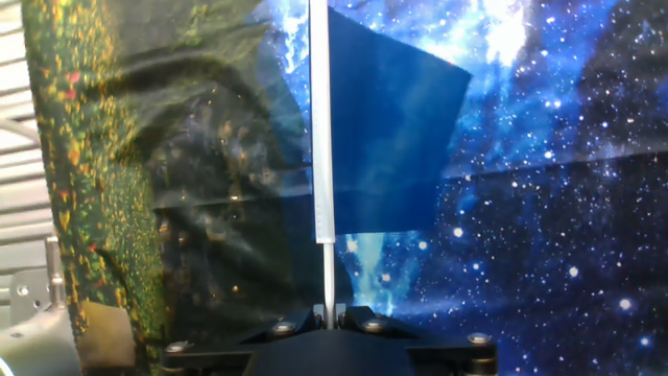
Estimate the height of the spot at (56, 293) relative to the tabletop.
It's 0.027 metres up.

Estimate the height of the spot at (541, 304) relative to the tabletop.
Its height is 0.000 metres.

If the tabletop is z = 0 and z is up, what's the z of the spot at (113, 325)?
Its height is 0.017 metres.

